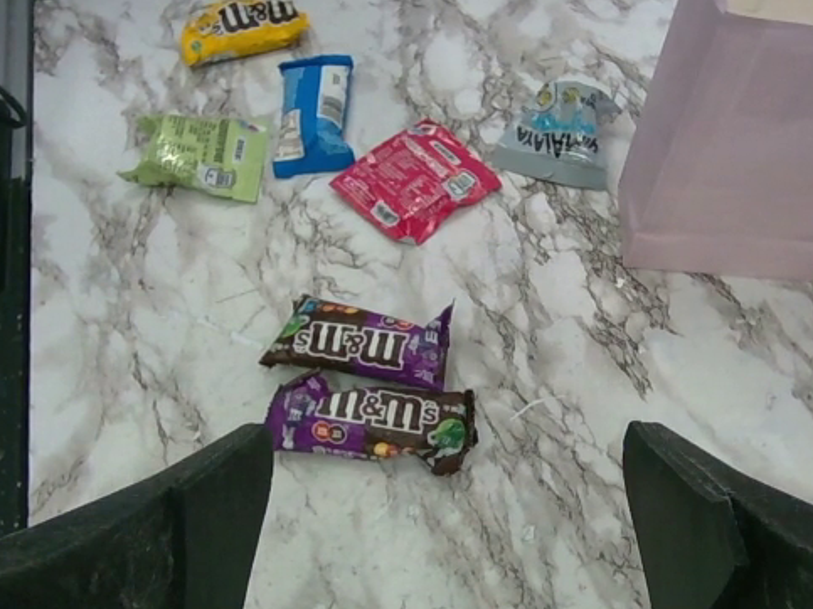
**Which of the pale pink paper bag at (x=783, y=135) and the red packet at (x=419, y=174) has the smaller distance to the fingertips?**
It would be the pale pink paper bag.

